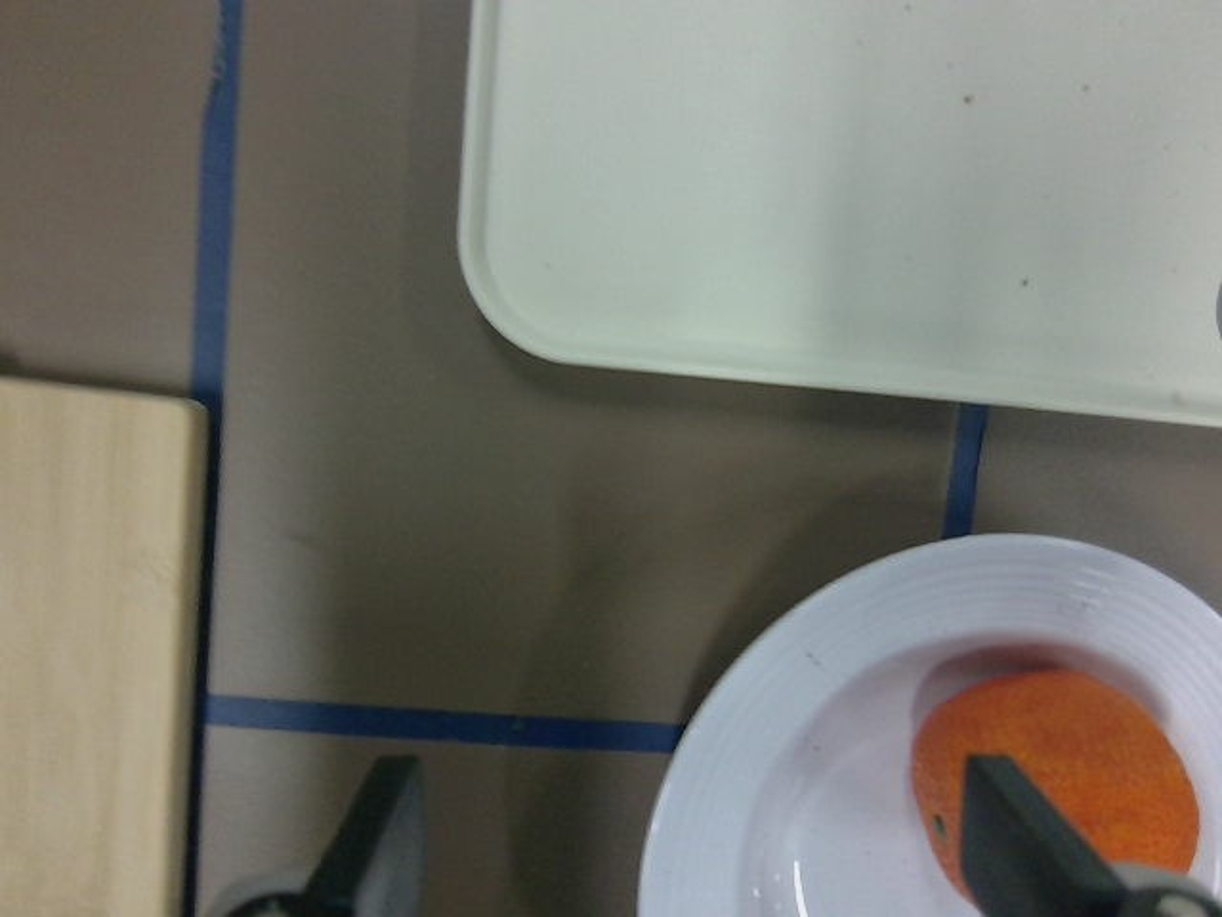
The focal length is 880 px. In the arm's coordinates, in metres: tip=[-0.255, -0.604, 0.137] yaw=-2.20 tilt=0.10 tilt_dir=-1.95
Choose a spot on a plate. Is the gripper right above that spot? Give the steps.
Plate: pixel (787, 816)
Going straight down, the gripper lands at: (615, 602)
Error right in the picture ≈ 0.055 m
Error up in the picture ≈ -0.072 m
Picture right, in the arm's axes = (cos(yaw), sin(yaw)) = (cos(-2.20), sin(-2.20)) = (-0.589, -0.808)
Picture up, in the arm's axes = (-sin(yaw), cos(yaw)) = (0.808, -0.589)
Move = error right × picture right + error up × picture up = 0.055 × (-0.589, -0.808) + (-0.072) × (0.808, -0.589) = (-0.091, -0.002) m
Goal = tip + move = (-0.255, -0.604) + (-0.091, -0.002) = (-0.346, -0.606) m
Length of the move = √((-0.091)² + (-0.002)²) = 0.091 m
Lined up (within 0.02 m)? 0.091 ≥ 0.02, so no
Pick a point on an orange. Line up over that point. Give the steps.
Orange: pixel (1083, 740)
Going straight down, the gripper lands at: (615, 602)
Error right in the picture ≈ 0.130 m
Error up in the picture ≈ -0.032 m
Picture right, in the arm's axes = (cos(yaw), sin(yaw)) = (cos(-2.20), sin(-2.20)) = (-0.589, -0.808)
Picture up, in the arm's axes = (-sin(yaw), cos(yaw)) = (0.808, -0.589)
Move = error right × picture right + error up × picture up = 0.130 × (-0.589, -0.808) + (-0.032) × (0.808, -0.589) = (-0.102, -0.086) m
Goal = tip + move = (-0.255, -0.604) + (-0.102, -0.086) = (-0.357, -0.690) m
Length of the move = √((-0.102)² + (-0.086)²) = 0.133 m
Lined up before moving (within 0.02 m)? 0.133 ≥ 0.02, so no
